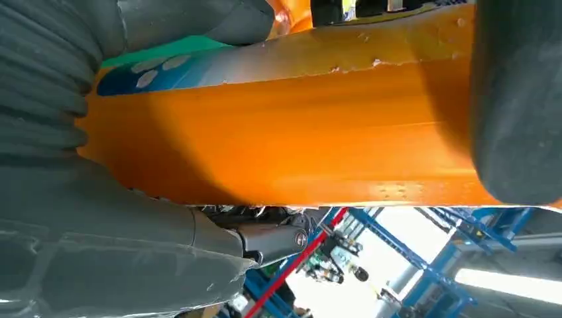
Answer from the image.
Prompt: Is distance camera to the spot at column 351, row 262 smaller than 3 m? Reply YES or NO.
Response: NO

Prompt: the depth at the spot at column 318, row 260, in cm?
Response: roughly 398.1 cm

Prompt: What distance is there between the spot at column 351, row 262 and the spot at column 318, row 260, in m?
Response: roughly 0.479 m

